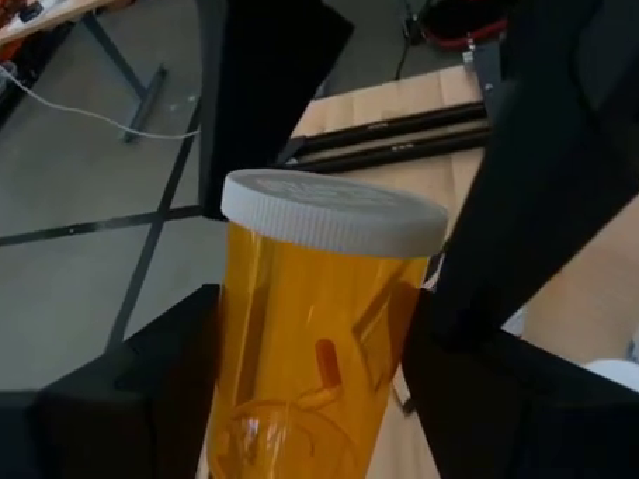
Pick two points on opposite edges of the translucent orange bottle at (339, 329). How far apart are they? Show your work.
True span ≈ 3.6 cm
Edges: (221, 322), (405, 334)
Apparent span = √((405 − 221)² + (334 − 322)²) = 184 px
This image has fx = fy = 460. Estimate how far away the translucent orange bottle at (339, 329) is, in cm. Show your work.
Depth = focal length × true span ÷ apparent span = 460 × 3.6 ÷ 184 = 9.0 cm
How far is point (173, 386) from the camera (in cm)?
6.6
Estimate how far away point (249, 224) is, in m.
0.081
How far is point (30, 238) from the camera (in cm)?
255.5
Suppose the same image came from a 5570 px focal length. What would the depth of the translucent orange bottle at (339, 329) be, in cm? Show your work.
Depth = focal length × true span ÷ apparent span = 5570 × 3.6 ÷ 184 = 109.0 cm
